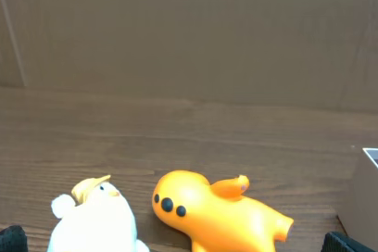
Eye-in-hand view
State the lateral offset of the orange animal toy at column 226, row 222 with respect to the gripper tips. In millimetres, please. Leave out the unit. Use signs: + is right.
+44
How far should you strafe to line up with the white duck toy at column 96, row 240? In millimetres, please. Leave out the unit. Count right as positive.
-61
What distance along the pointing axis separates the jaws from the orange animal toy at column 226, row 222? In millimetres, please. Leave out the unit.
132
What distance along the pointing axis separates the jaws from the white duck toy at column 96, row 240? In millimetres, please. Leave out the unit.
101
